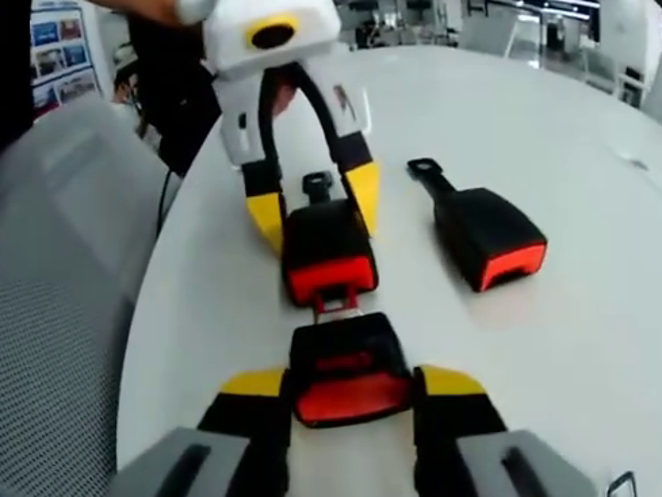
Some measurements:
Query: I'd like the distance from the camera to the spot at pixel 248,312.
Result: Close to 16.7cm.
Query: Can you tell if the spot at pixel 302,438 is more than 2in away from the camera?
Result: Yep.
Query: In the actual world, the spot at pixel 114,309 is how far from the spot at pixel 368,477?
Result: Roughly 23.1cm in a straight line.
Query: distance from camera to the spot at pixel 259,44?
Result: 11.4cm.
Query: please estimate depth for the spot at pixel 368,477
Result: I'd estimate 9.1cm.
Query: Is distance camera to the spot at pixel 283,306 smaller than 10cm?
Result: Nope.
